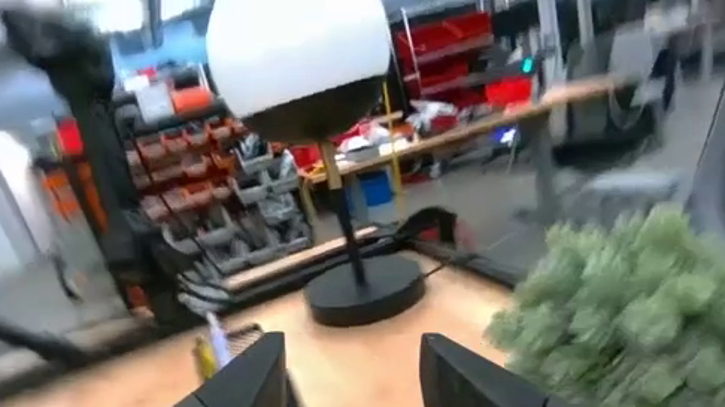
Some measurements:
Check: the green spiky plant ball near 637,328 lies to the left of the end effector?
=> no
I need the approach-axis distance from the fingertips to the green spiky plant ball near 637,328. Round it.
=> 8 centimetres
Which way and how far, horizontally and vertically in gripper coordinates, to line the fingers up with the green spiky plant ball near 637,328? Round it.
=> right 13 centimetres; down 4 centimetres
